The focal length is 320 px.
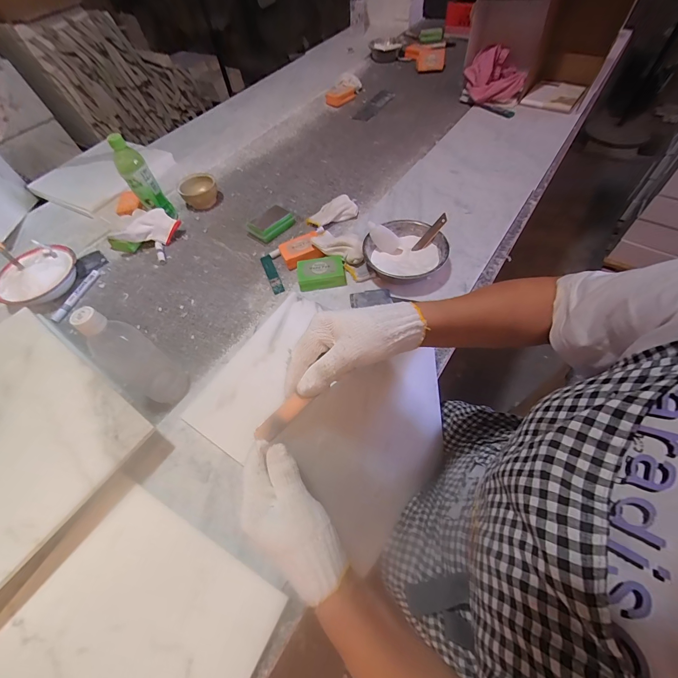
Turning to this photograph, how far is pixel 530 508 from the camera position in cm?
21.6

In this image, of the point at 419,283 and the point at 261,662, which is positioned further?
the point at 419,283

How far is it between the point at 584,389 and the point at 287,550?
279 millimetres

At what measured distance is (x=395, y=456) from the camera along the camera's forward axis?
0.48 m

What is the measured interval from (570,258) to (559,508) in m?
1.97

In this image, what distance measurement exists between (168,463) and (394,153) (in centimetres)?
97.4

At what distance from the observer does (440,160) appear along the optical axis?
0.86 metres

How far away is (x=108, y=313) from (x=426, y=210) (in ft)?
2.49

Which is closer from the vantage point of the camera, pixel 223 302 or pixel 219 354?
pixel 219 354

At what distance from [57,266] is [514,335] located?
0.89 m

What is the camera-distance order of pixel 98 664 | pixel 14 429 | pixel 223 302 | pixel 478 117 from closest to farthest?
1. pixel 98 664
2. pixel 14 429
3. pixel 223 302
4. pixel 478 117

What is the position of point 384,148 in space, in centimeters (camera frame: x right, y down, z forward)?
(14.0, -58.1, 96.6)

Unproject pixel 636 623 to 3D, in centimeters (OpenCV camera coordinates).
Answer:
(14.4, 13.7, 15.3)

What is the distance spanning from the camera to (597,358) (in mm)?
319

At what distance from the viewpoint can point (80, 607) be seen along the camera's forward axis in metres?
0.38

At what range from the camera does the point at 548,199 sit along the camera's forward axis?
5.454ft

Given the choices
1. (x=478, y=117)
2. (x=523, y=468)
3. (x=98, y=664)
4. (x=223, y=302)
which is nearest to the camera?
(x=523, y=468)

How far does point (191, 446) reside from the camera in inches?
19.16

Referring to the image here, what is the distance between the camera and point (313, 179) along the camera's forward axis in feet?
2.90

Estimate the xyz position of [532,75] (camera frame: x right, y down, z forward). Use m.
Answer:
(0.599, -0.818, 0.984)

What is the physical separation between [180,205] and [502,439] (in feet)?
3.07

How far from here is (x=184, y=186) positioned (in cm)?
85.9

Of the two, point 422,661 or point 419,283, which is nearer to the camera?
point 422,661
